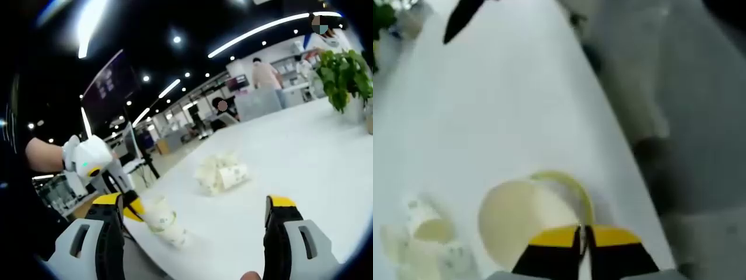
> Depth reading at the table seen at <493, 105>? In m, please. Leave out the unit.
0.293
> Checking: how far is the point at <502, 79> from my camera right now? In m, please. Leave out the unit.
0.303
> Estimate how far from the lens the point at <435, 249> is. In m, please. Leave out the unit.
0.194
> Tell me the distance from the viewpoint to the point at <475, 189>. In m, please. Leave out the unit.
0.266
